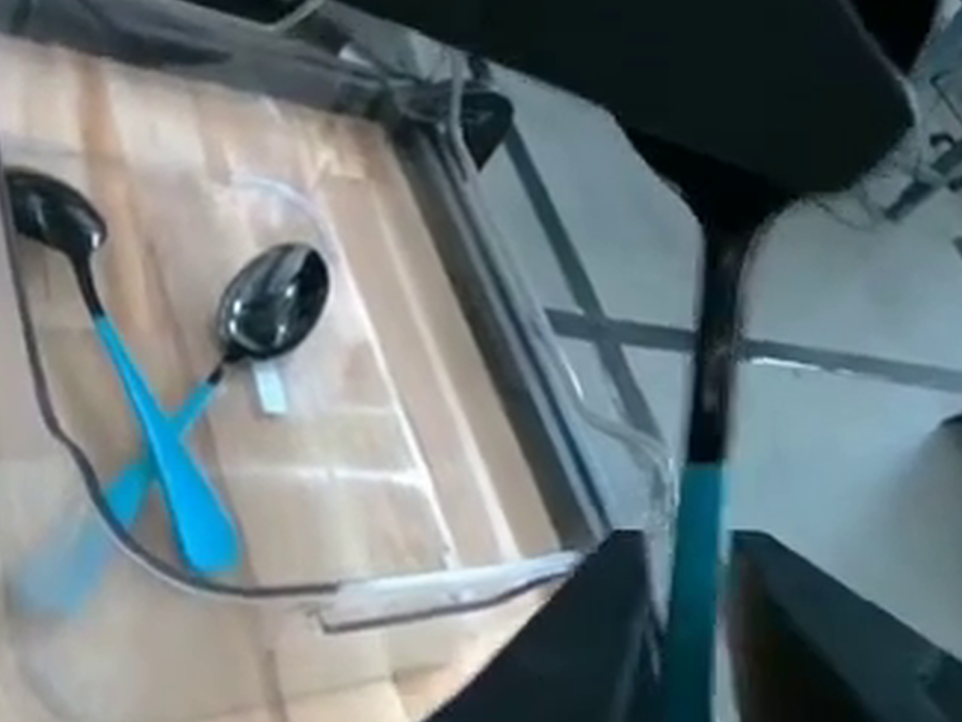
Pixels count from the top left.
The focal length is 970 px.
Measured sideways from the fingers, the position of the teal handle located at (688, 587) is 0.3 cm to the left.
